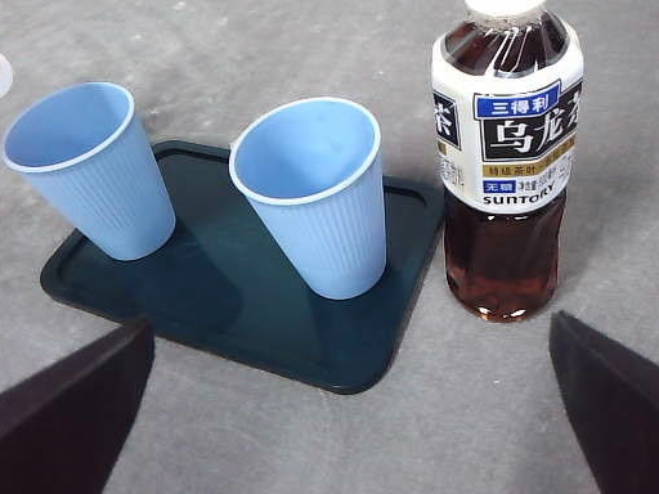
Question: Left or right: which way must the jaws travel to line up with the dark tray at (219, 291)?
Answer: left

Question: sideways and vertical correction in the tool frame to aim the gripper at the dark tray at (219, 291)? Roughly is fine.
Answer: left 0.09 m / down 0.13 m

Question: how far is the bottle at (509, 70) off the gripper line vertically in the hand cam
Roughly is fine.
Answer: up 0.04 m

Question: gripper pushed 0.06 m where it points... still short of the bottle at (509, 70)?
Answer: yes

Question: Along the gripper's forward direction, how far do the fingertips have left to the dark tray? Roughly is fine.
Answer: 0.23 m

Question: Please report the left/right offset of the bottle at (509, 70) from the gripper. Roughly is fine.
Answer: right 0.06 m

